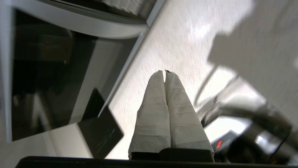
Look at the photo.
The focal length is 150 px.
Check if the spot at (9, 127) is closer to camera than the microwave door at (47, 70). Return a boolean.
False

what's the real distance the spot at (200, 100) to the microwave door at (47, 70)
0.313 metres.

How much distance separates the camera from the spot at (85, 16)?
0.227 metres.

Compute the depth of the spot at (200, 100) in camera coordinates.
0.323 metres.

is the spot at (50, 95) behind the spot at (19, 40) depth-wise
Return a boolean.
True

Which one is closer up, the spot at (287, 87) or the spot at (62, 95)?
The spot at (287, 87).

